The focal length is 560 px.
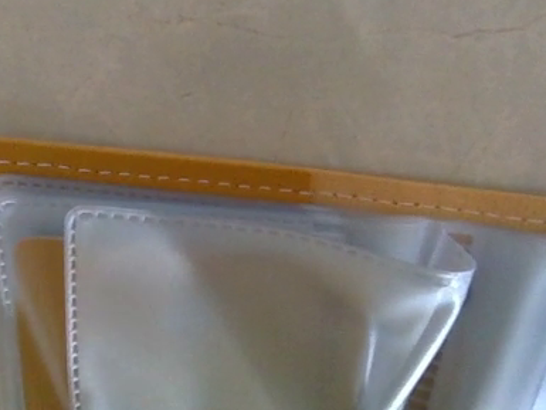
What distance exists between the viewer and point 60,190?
3.20 inches

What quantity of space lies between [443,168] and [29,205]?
6.1cm

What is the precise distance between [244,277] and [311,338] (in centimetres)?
1.4

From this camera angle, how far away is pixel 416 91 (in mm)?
84

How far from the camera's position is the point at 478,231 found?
3.43 inches

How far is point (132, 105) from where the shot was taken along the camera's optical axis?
8.5cm

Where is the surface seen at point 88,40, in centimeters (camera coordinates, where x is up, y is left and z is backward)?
(2.5, 2.8, -8.2)

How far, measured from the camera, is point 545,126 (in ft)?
0.277

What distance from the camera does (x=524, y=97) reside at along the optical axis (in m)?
0.084

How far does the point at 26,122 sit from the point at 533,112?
0.076 m

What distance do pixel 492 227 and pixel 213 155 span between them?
0.142ft

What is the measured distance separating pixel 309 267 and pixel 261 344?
0.014m

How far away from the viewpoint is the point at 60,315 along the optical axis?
0.265 ft

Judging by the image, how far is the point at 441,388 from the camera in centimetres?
9.0

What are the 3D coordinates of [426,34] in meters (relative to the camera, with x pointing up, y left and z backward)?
(0.023, -0.021, -0.082)

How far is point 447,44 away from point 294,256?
3.6 cm

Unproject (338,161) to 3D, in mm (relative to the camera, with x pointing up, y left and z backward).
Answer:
(6, -10, -86)

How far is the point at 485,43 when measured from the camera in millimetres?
82
